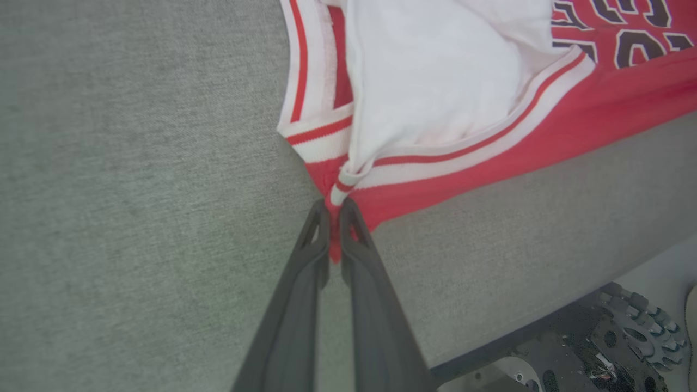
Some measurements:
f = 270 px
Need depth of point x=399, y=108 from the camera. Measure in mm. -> About 119 mm.
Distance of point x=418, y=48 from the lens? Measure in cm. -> About 13.1 cm.
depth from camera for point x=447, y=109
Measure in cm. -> About 12.8 cm.
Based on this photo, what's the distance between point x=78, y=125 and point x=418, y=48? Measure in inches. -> About 6.3 in.
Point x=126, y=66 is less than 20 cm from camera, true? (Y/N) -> Y.
